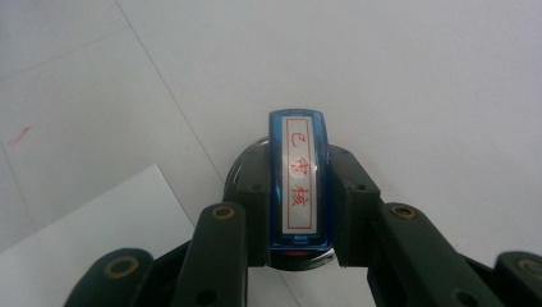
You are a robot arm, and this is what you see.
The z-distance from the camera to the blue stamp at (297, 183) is 8.6 cm.
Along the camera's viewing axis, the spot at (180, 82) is 16.9 cm out.
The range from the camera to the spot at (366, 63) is 18.2 cm.
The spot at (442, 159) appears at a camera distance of 16.4 cm.
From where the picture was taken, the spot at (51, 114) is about 15.7 cm away.
